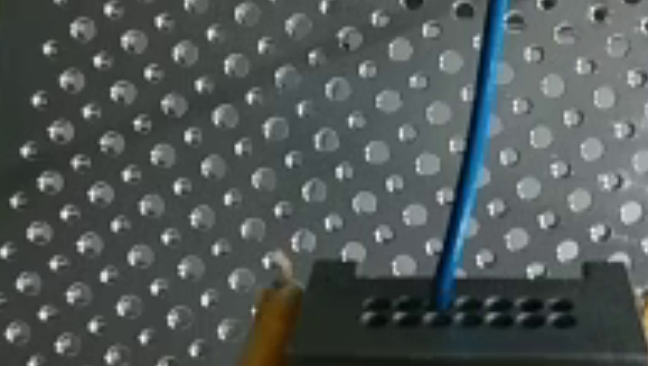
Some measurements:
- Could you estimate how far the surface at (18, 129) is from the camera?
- Somewhere near 40.9 centimetres.
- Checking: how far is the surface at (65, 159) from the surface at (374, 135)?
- Best guess: 12.0 centimetres.
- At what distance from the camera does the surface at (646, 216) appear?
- Somewhere near 36.9 centimetres.
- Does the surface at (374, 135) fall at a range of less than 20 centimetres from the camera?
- no
